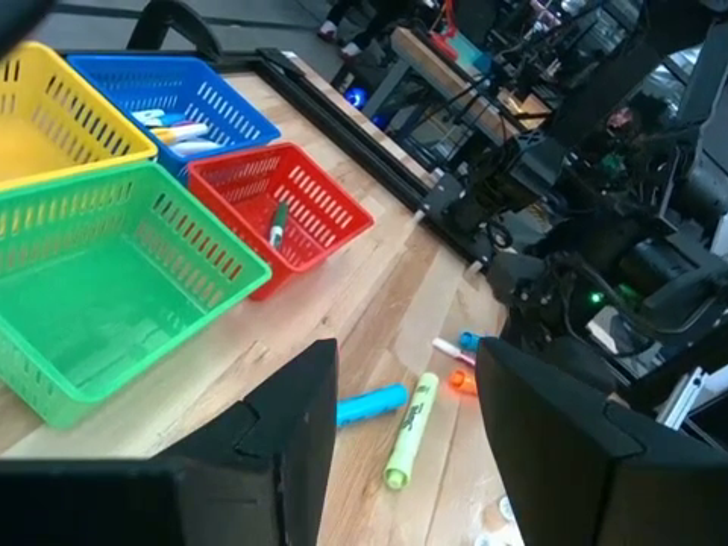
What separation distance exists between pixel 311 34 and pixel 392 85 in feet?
8.060

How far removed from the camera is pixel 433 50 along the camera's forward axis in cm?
196.9

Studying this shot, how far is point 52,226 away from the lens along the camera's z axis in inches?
10.86

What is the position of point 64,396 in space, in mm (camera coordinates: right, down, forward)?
(-123, 51, 201)

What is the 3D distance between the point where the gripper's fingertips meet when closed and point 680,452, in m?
0.058

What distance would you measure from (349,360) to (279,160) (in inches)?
8.01

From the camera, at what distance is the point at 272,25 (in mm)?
3692

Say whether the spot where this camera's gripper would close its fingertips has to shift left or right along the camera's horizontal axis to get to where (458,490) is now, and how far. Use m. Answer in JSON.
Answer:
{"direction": "right", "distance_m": 0.062}

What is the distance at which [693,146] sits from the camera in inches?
15.59

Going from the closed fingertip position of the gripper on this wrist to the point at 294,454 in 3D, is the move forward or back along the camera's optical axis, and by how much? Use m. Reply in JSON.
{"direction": "back", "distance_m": 0.043}

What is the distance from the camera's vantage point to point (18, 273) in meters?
0.275

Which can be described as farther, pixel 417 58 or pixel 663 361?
pixel 417 58

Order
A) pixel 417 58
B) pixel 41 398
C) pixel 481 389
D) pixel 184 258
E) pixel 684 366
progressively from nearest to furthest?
pixel 481 389 → pixel 41 398 → pixel 184 258 → pixel 684 366 → pixel 417 58

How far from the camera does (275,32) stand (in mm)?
3611

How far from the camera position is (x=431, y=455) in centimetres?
38.3

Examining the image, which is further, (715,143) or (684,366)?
(684,366)

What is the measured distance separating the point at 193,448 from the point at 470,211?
65.0 centimetres

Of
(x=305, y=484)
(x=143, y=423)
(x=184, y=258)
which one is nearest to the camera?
(x=305, y=484)

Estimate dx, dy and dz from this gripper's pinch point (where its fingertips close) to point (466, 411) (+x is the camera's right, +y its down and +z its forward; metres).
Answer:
(0.084, 0.108, 0.341)

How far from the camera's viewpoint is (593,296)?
42.9cm

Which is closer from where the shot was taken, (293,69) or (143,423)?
(143,423)

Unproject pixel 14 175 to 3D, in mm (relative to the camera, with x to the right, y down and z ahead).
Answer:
(-228, -64, 319)

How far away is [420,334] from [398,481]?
183mm

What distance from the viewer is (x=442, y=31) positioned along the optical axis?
2277mm

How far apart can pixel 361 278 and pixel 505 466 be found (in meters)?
0.407

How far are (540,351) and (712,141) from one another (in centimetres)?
22.7

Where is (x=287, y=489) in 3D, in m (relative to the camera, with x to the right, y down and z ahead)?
(-0.010, 0.028, 0.063)
